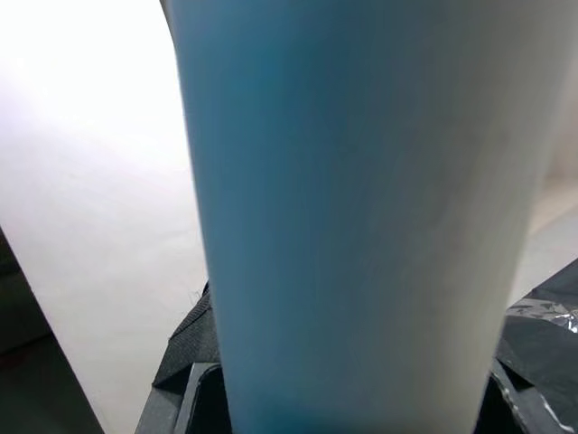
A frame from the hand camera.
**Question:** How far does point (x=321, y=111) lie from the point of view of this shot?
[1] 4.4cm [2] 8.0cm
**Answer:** [1]

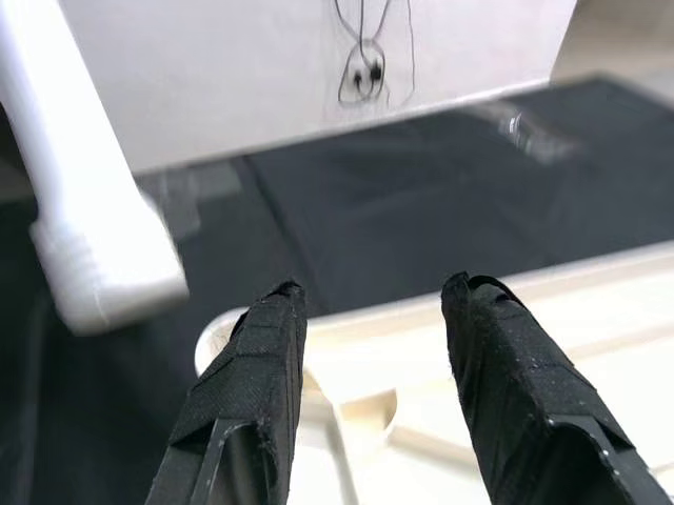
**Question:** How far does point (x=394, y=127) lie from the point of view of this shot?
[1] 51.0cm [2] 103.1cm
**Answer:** [1]

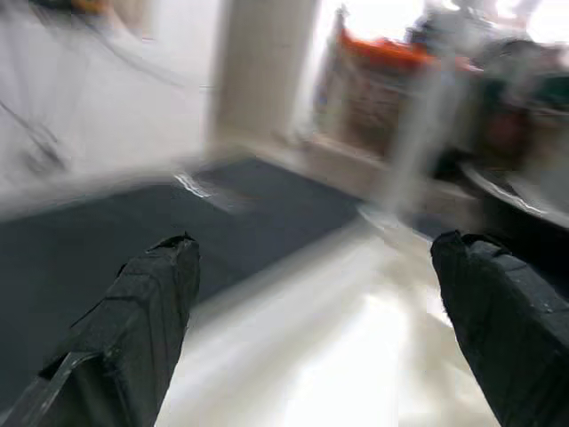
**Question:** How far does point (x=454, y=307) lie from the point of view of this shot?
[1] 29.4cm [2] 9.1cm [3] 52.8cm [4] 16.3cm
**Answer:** [2]

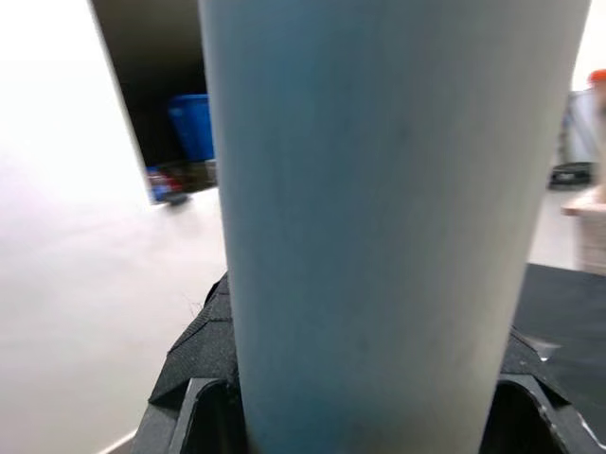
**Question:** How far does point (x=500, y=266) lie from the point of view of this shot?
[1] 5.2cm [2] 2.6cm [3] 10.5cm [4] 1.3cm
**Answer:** [1]

